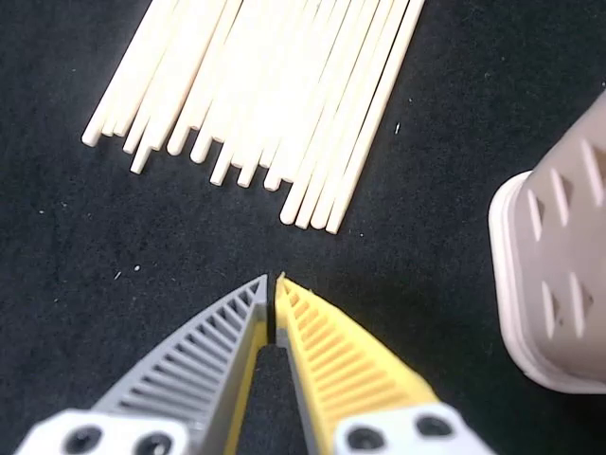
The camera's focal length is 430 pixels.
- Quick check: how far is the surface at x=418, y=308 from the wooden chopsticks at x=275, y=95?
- 9.8 centimeters
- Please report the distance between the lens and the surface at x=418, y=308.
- 14.7 centimeters
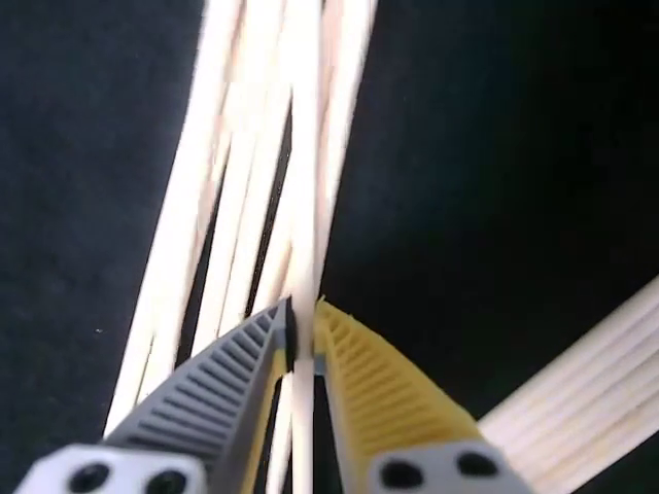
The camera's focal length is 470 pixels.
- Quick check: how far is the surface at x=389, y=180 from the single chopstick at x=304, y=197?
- 2.0 centimeters
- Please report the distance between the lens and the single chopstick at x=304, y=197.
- 11.0 centimeters
